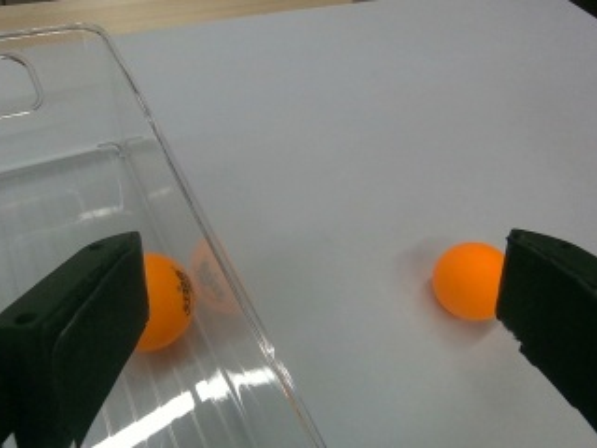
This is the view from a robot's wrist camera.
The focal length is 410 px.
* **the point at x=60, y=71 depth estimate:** 19.4 centimeters
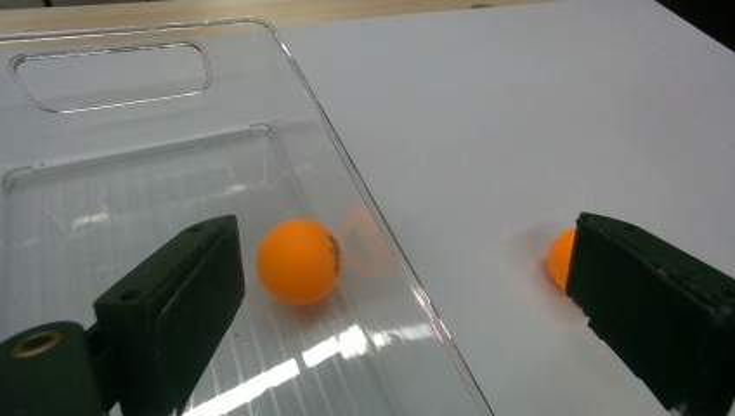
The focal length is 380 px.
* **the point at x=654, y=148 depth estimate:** 32.1 centimeters
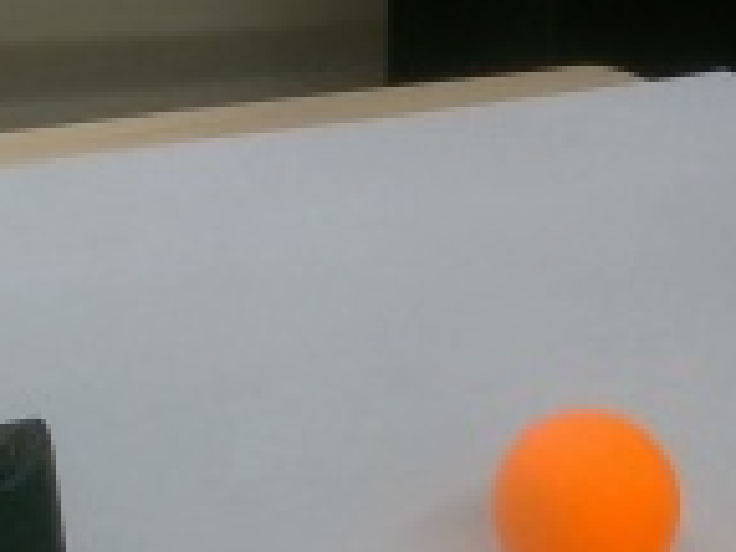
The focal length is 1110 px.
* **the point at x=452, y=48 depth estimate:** 148.3 centimeters
